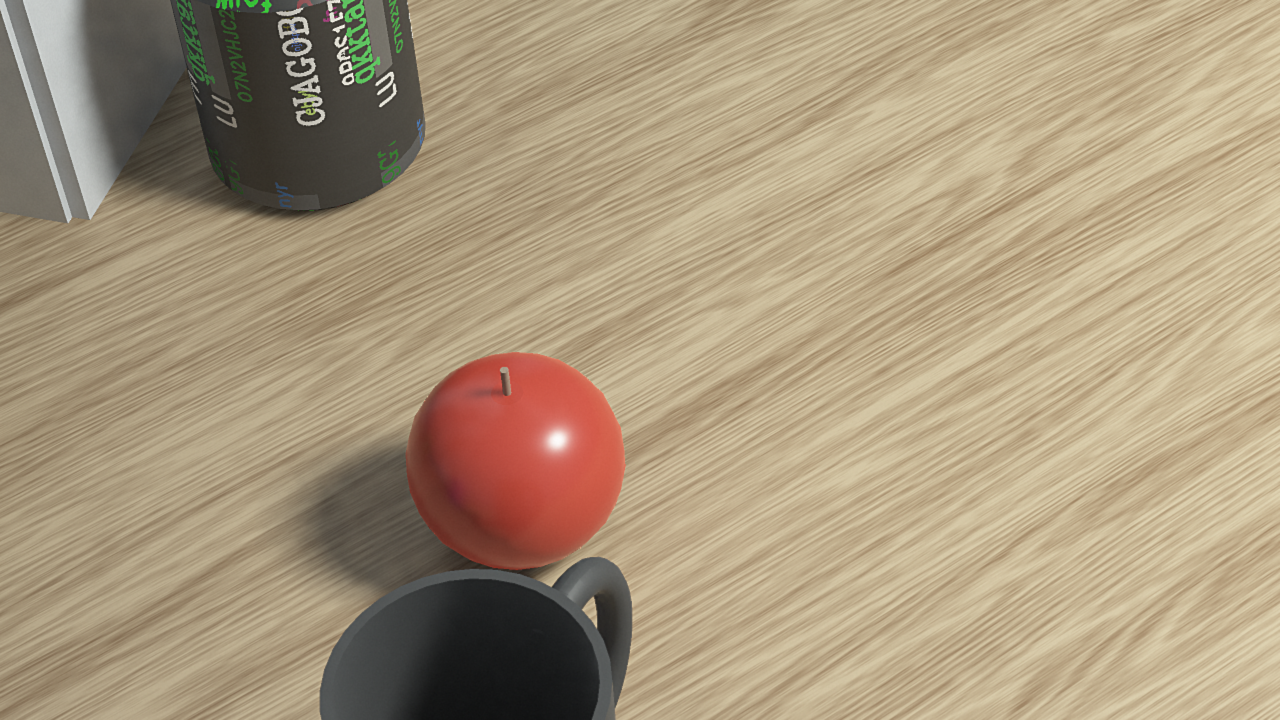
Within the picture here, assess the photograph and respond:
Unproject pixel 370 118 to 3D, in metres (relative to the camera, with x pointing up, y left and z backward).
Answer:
(0.085, 0.095, -0.794)

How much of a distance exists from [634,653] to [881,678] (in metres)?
0.075

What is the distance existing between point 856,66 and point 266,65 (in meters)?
0.233

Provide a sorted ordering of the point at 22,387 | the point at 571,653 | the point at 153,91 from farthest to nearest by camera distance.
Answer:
the point at 153,91
the point at 22,387
the point at 571,653

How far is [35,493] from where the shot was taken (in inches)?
28.90

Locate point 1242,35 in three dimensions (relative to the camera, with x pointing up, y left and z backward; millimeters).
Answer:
(125, -233, -866)

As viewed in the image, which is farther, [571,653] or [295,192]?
[295,192]

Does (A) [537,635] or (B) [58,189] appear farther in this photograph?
(B) [58,189]

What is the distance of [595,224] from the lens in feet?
2.656

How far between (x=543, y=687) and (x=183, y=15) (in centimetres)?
29.7

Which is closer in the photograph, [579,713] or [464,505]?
[579,713]

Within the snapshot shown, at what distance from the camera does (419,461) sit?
2.217ft

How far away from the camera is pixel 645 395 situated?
0.752 metres

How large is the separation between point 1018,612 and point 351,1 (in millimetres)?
299

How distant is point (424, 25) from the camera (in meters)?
0.891

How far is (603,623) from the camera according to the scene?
61.8 centimetres

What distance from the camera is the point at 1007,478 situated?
72.1 centimetres

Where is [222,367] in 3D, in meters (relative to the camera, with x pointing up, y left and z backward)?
(-0.003, 0.143, -0.769)

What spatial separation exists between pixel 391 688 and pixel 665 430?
0.185 meters

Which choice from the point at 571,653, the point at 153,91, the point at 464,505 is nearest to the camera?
the point at 571,653

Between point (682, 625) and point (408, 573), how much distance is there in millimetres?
89

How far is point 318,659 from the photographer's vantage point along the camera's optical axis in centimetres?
68.4

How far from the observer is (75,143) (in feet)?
2.628
